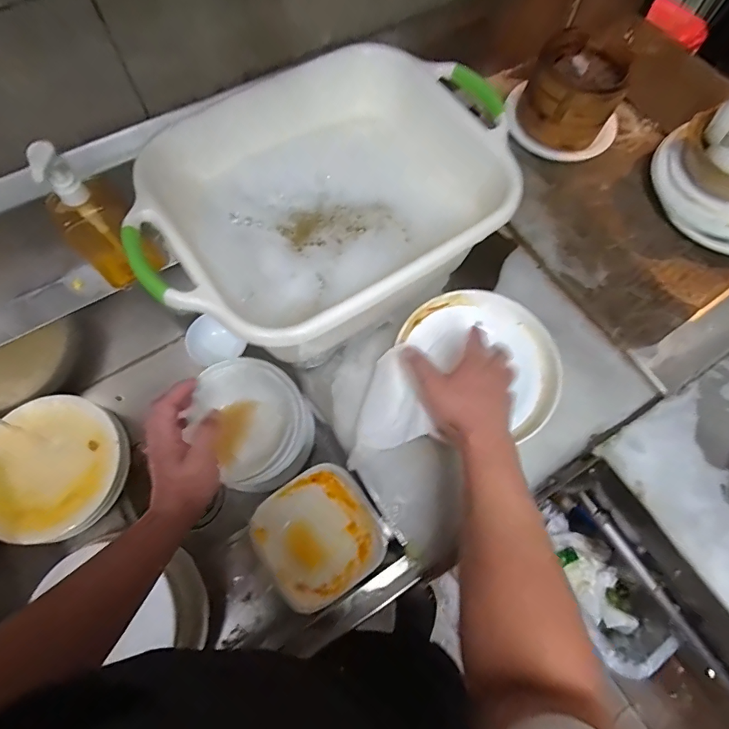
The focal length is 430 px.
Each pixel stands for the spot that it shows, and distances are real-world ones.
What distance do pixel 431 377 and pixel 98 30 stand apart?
51.7 cm

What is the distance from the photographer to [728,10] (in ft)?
5.494

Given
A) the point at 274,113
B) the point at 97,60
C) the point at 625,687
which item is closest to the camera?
the point at 97,60

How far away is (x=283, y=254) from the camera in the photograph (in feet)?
1.887

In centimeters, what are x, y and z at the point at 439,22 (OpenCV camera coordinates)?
(12.0, -54.8, 69.2)

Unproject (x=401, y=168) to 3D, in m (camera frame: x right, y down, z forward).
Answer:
(0.050, -0.267, 0.587)

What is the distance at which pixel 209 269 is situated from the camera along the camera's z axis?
557 millimetres

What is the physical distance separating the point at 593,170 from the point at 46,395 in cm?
103.1

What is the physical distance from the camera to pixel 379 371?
1.954 ft

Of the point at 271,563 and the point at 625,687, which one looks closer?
the point at 271,563

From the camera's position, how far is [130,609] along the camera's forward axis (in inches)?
16.30

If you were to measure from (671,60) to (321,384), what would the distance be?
3.079 feet

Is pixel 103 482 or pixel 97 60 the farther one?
pixel 103 482

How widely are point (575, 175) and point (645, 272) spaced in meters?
0.210

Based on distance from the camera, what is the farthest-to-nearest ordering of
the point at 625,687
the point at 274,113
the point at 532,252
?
the point at 625,687, the point at 532,252, the point at 274,113

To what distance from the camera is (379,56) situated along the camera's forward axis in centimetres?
57.0

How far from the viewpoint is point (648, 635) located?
2.485 feet

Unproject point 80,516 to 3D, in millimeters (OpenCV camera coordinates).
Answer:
(-460, 246, 698)

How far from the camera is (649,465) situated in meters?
0.571

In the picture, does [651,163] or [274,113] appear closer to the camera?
[274,113]

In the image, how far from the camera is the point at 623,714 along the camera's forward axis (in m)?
1.196

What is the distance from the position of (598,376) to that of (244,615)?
2.172ft

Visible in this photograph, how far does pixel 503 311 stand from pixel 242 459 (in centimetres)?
44.5
